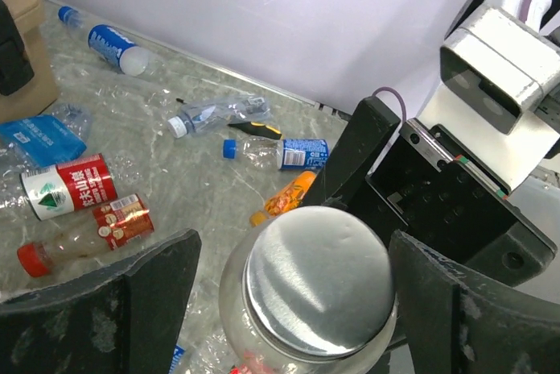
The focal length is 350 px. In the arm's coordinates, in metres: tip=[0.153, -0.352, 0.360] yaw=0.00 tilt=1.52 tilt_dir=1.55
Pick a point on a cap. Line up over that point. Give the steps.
Cap: pixel (30, 251)
Where the gripper would land: (293, 236)
Error right in the image ≈ -0.236 m
Error up in the image ≈ 0.099 m (measured in the arm's xy plane; from this camera angle, the point appears below the landing spot)
Image right, in the arm's axes = (cos(yaw), sin(yaw)) = (cos(0.00), sin(0.00)) = (1.000, 0.000)
Image up, in the arm's axes = (-sin(yaw), cos(yaw)) = (0.000, 1.000)
Move = error right × image right + error up × image up = -0.236 × (1.000, 0.000) + 0.099 × (0.000, 1.000) = (-0.236, 0.099) m
Goal = tip + move = (0.153, -0.352) + (-0.236, 0.099) = (-0.083, -0.253) m
Length of the move = √((-0.236)² + 0.099²) = 0.256 m
Lined up before the move (within 0.02 m)? 0.256 ≥ 0.02, so no
